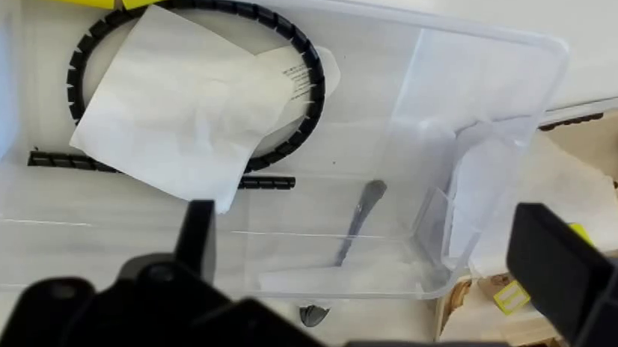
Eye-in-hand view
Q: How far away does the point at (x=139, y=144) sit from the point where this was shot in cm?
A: around 39.4 centimeters
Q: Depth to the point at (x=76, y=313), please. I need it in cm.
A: around 9.8 centimeters
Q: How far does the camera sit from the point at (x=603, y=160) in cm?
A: around 52.3 centimeters
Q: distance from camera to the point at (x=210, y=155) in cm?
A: around 41.1 centimeters
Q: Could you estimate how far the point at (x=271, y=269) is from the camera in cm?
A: around 51.1 centimeters
